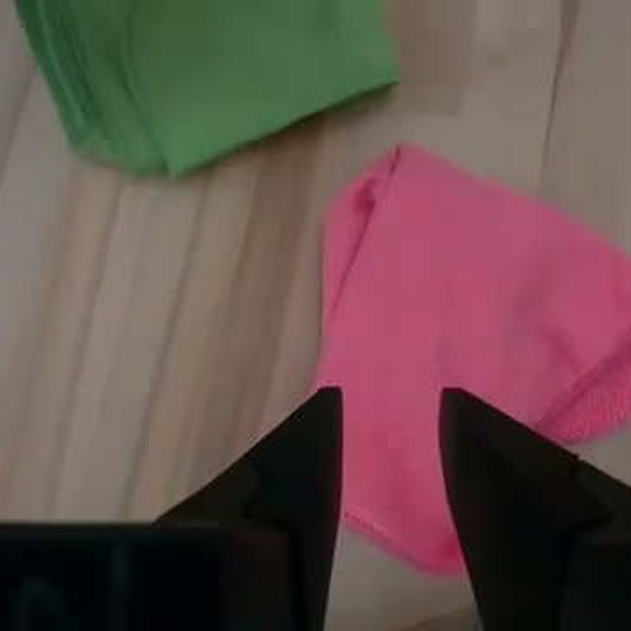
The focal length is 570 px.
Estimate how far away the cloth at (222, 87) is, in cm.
26.6
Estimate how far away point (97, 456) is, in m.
0.251
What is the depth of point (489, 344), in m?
0.237
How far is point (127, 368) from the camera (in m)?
0.257
